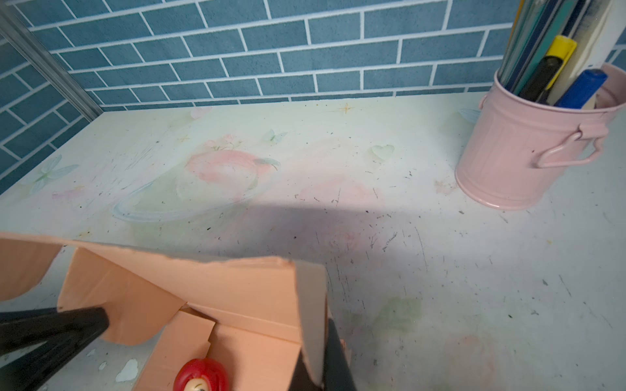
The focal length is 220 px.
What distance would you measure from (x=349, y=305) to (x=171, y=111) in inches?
23.19

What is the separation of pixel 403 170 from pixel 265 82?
0.346 meters

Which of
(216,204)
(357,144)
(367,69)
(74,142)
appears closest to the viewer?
(216,204)

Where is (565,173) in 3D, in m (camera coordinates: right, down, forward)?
(0.306, -0.037, 0.273)

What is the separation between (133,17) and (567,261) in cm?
74.0

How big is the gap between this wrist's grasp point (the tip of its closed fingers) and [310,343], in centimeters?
2.3

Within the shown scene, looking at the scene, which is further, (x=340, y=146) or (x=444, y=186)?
(x=340, y=146)

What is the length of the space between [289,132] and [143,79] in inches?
15.96

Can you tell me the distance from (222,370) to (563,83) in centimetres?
34.8

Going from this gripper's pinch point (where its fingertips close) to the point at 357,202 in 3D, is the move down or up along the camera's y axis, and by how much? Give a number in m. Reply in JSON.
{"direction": "up", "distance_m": 0.053}

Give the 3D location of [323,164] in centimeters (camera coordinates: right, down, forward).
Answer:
(0.9, -5.8, 34.7)

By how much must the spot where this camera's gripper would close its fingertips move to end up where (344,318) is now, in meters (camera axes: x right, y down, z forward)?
(0.026, 0.053, 0.120)

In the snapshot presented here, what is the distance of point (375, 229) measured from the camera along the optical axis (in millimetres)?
266

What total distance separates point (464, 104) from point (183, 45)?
54.7 cm

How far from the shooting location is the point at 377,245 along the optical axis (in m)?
0.254

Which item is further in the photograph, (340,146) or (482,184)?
(340,146)

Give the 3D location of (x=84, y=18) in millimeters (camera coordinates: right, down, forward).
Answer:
(-465, -348, 441)

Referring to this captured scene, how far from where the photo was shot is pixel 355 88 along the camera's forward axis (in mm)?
446

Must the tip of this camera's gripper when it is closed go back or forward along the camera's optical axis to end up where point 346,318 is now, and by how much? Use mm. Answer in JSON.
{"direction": "forward", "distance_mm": 120}

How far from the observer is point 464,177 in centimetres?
27.3

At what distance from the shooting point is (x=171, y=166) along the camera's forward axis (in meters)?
0.407

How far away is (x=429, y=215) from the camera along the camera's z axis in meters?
0.267

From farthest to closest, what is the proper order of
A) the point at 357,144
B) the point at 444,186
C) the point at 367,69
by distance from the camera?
the point at 367,69 > the point at 357,144 > the point at 444,186

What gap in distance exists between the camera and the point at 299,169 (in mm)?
349

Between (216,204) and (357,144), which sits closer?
(216,204)

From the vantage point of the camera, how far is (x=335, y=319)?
0.705 ft

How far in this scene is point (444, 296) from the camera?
0.700 ft
